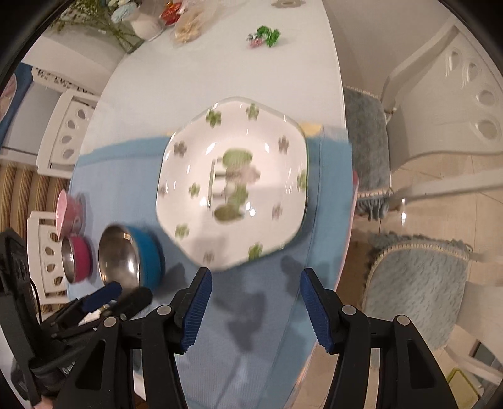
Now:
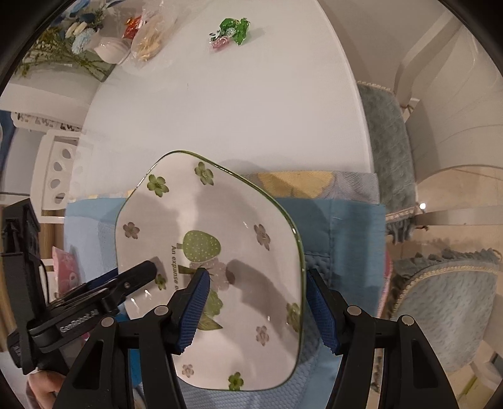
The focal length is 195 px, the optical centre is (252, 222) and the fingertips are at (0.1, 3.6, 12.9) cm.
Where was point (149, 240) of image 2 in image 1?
[193, 157]
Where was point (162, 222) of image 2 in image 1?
[207, 143]
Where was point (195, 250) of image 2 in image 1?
[232, 161]
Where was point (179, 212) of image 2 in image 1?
[224, 137]
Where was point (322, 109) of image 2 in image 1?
[319, 93]
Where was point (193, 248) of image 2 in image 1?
[231, 159]
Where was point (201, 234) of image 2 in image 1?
[240, 149]
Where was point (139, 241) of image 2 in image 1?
[184, 159]
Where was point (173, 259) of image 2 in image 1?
[211, 169]
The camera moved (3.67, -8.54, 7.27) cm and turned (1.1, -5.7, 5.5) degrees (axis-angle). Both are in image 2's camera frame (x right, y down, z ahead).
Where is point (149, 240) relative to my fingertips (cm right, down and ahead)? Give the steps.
Same point in image 1: (193, 157)
Lens distortion: too large to triangulate
Depth by eye ≈ 15.1 cm
Right of the camera ≈ -8.9 cm
Down from the camera ≈ 1.6 cm
From the fingertips = (right, down, depth) − fingertips = (-8.9, 1.6, 15.1) − (0.1, 3.6, 12.9) = (-9.0, -2.0, 2.2) cm
Is that point where the fingertips would close? no
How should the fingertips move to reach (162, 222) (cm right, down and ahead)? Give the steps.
Same point in image 1: (207, 143)
Lens distortion: too large to triangulate
Depth by eye ≈ 14.5 cm
Right of the camera ≈ -7.3 cm
Down from the camera ≈ 0.0 cm
From the fingertips = (right, down, depth) − fingertips = (-7.3, 0.0, 14.5) − (0.1, 3.6, 12.9) = (-7.4, -3.6, 1.6) cm
Is that point where the fingertips would close? no
